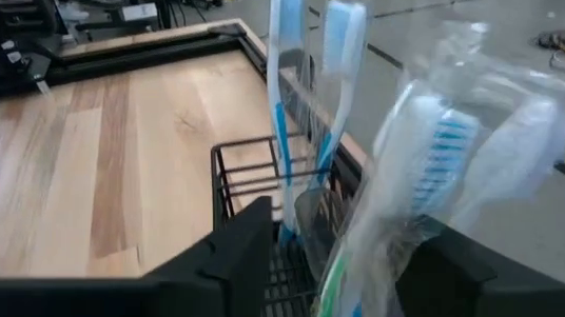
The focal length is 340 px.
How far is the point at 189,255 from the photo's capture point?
6.9cm

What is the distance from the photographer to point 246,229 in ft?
0.267

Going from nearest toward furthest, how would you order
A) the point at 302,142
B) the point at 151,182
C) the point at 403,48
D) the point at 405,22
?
the point at 302,142
the point at 151,182
the point at 403,48
the point at 405,22

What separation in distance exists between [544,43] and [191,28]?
2830mm

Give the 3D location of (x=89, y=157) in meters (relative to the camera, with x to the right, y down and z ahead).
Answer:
(-0.216, -0.001, 0.390)

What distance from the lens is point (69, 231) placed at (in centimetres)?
30.9

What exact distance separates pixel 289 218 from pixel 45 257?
0.209m

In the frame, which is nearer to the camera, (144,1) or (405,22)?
(405,22)

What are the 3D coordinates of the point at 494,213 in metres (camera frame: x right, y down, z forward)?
(0.842, 0.217, 1.327)

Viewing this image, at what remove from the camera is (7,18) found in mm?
462

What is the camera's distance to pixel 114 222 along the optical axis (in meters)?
0.313

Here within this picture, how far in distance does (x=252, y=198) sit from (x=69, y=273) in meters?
0.157

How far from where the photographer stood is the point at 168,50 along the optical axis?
0.580 metres

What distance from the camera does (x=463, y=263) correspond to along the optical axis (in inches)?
2.47

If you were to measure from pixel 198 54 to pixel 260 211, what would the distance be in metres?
0.548

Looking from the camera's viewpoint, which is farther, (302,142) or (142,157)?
(142,157)

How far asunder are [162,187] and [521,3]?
398.8cm

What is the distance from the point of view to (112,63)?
0.555 m

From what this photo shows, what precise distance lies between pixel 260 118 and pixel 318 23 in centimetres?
298.1

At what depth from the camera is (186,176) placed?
0.355 m

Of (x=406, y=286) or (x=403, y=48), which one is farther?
(x=403, y=48)

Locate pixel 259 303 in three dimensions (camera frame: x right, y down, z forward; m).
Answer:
(-0.006, 0.037, 0.088)

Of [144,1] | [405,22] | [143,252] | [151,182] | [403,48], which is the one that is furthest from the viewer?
[144,1]
